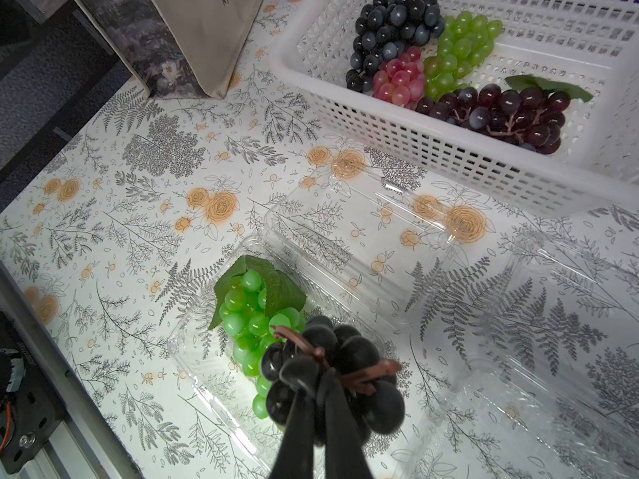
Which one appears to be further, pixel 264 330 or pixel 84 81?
pixel 84 81

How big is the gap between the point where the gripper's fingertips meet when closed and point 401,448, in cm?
18.5

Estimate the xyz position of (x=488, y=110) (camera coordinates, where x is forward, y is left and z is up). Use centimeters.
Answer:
(26.0, -16.1, 11.5)

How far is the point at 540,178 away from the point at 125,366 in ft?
1.421

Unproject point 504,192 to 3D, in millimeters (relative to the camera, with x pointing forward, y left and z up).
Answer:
(257, -174, 41)

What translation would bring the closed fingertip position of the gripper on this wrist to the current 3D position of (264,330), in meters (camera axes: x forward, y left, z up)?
(0.136, 0.047, -0.023)

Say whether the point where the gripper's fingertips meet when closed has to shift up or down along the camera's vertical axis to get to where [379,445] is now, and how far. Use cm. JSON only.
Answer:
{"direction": "down", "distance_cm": 11.2}

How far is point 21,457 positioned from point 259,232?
329mm

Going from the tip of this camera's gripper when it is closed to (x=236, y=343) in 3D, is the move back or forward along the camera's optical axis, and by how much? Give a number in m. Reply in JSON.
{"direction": "forward", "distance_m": 0.143}

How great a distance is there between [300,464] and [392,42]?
375mm

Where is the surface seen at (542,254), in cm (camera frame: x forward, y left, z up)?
(25.8, -21.1, -1.3)

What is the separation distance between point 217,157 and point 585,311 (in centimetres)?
43.6

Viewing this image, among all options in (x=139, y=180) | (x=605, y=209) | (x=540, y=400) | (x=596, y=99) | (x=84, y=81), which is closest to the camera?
(x=540, y=400)

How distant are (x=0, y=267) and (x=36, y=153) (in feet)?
0.690

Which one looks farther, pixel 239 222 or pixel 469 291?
pixel 239 222

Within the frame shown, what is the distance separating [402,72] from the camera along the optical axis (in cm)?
29.2

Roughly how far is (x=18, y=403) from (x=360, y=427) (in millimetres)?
423

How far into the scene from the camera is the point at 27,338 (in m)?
0.335

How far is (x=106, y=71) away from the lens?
514 millimetres

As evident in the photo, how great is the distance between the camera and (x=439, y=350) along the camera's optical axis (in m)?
0.245

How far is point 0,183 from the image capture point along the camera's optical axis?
18.05 inches

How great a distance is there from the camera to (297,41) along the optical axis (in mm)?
282

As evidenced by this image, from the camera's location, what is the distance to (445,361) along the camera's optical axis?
0.792 ft

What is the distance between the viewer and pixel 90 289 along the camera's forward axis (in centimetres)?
34.3

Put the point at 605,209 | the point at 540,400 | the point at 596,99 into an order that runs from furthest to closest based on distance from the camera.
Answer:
the point at 596,99, the point at 605,209, the point at 540,400

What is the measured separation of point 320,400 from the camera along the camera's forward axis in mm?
83

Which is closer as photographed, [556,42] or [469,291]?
[469,291]
